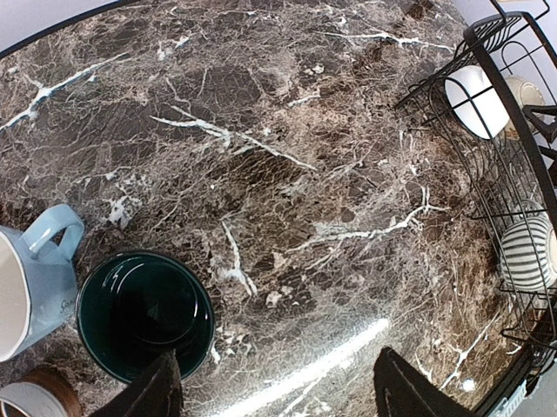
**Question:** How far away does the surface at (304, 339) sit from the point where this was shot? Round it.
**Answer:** 27 cm

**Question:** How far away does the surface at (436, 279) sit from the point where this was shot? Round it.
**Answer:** 32 cm

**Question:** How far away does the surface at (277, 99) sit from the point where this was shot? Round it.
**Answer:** 30 cm

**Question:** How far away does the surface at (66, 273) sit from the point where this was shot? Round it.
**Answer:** 18 cm

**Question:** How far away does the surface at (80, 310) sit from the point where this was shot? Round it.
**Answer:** 15 cm

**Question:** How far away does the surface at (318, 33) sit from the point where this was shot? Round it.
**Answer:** 33 cm

